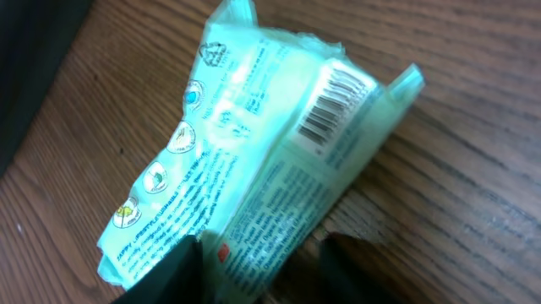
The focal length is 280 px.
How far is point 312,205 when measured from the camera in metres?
0.096

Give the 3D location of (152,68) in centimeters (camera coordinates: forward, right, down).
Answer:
(16.2, -6.8, -4.9)

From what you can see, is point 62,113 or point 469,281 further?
point 62,113

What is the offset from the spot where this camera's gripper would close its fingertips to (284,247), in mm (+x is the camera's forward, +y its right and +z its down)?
(1, 6, -1)

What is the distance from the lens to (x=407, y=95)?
0.325ft

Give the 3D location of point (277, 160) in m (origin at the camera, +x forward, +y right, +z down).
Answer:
(0.094, 0.003, 0.004)

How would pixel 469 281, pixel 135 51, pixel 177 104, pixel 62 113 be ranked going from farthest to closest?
1. pixel 62 113
2. pixel 135 51
3. pixel 177 104
4. pixel 469 281

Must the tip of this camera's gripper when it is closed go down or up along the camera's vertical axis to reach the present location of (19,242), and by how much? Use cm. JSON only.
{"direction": "down", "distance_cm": 3.2}

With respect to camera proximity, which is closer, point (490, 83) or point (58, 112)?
point (490, 83)

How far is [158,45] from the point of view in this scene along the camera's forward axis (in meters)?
0.163

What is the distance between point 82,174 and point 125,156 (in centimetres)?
4.1

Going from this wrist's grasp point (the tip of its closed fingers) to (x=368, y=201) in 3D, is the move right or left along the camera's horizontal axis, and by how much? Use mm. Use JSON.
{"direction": "right", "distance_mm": 37}

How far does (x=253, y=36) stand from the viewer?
0.105 m

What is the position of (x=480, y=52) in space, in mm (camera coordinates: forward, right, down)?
(92, 72, -33)

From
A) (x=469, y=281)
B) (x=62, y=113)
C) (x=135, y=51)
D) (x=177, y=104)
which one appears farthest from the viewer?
(x=62, y=113)

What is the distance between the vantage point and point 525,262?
79 millimetres

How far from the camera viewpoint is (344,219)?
0.338 ft

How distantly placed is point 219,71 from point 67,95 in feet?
0.509

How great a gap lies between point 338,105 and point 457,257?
0.202 feet

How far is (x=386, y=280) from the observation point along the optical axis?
93 millimetres

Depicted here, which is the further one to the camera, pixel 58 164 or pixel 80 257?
pixel 58 164

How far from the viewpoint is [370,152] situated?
0.098 meters

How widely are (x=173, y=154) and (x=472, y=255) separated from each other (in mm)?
109

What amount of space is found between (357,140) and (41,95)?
9.36 inches

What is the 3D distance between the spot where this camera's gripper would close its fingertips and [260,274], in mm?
9

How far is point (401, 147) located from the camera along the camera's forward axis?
98mm

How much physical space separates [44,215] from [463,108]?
0.248 m
